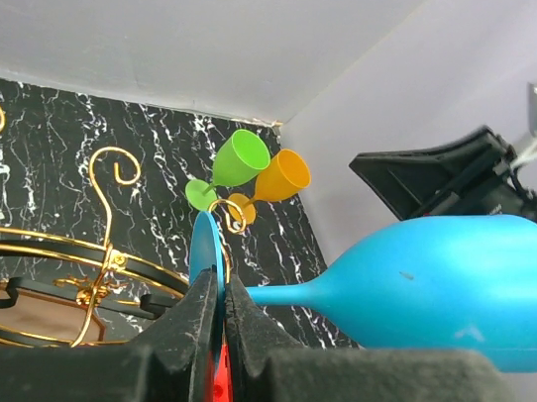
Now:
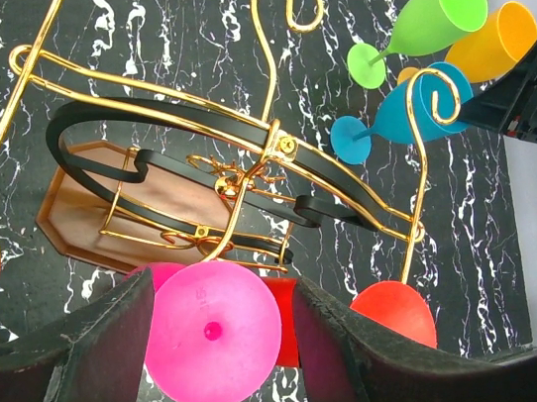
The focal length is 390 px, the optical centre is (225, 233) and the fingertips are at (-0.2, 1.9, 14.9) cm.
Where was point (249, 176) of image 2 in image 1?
[97, 285]
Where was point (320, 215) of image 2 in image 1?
[163, 308]
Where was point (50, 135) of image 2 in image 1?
out of view
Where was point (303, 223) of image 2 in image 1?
[152, 317]
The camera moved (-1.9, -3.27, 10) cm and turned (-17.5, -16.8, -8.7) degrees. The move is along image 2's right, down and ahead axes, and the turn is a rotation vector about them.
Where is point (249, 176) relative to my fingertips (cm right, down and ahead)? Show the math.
In image 1: (97, 285)
Lens distortion: small
Corrected for the turn = (97, 285) rotated by (17.5, 16.8, 8.7) degrees = (218, 154)
Parallax in x = 218 - 249 = -31 px
Pixels from centre = 218 - 225 = -7 px
Depth = (focal length * move right - pixels from centre * move ahead) / parallax = (390 * (-1.9) - (-7) * 10) / (-31) = (-741 - (-70)) / (-31) = -671 / (-31) = 21.6 cm
Right of the camera = (x - centre x) * depth / focal length = (249 - 225) * 21.6 / 390 = 1.3 cm
Down from the camera = (y - centre y) * depth / focal length = (176 - 233) * 21.6 / 390 = -3.2 cm
From the fingertips = (right, down, depth) - fingertips = (1.3, -3.2, 21.6) - (-0.2, 1.9, 14.9) = (1.5, -5.1, 6.7) cm
Between the fingers? no
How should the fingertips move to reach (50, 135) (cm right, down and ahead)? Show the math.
In image 1: out of view, so can't triangulate
Estimated depth ≈ 27.5 cm
Right of the camera ≈ -12.5 cm
Down from the camera ≈ -7.0 cm
From the fingertips = (right, down, depth) - fingertips = (-12.5, -7.0, 27.5) - (-0.2, 1.9, 14.9) = (-12.3, -8.9, 12.6) cm
Between the fingers? no
